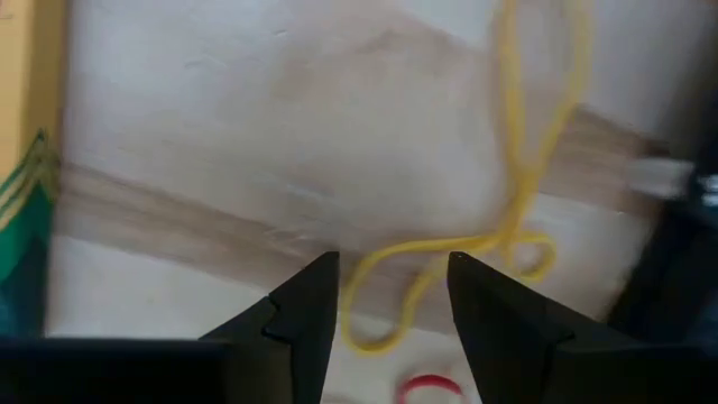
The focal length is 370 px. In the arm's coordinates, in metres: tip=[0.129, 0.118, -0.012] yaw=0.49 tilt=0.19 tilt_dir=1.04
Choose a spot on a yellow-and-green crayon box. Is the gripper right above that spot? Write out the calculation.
Yellow-and-green crayon box: pixel (34, 18)
Spot straight below the gripper: (390, 259)
Error right in the image ~ -0.079 m
Error up in the image ~ 0.064 m
Image right, in the arm's axes = (cos(yaw), sin(yaw)) = (cos(0.49), sin(0.49)) = (0.882, 0.471)
Image up, in the arm's axes = (-sin(yaw), cos(yaw)) = (-0.471, 0.882)
Move = error right * image right + error up * image up = -0.079 * (0.882, 0.471) + 0.064 * (-0.471, 0.882) = (-0.100, 0.019) m
Target = tip + move = (0.129, 0.118) + (-0.100, 0.019) = (0.029, 0.137) m
Length of the move = sqrt((-0.100)**2 + 0.019**2) = 0.102 m
Lined up (within 0.02 m)? 0.102 >= 0.02, so no
